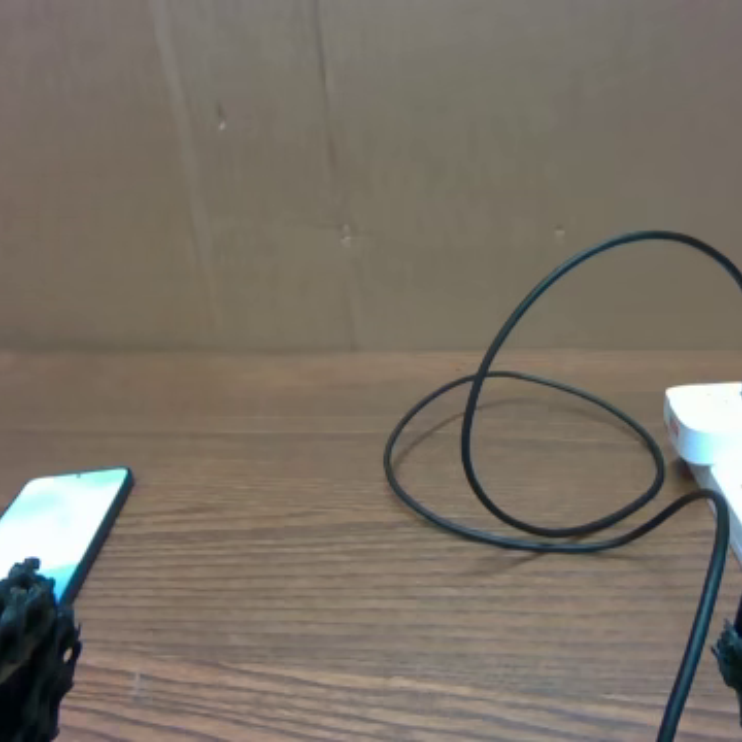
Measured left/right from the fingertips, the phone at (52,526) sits 9.0 inches to the left.
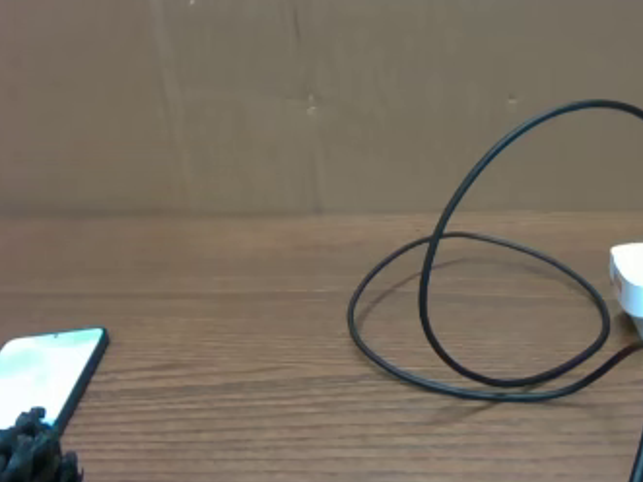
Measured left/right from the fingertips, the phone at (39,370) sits 9.6 inches to the left.
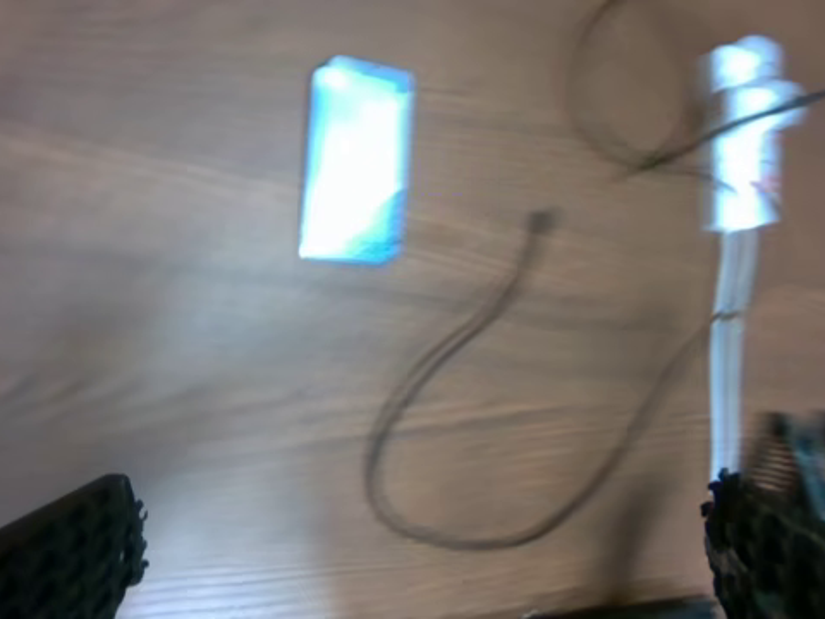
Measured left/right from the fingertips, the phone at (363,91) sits 1.5 inches to the left.
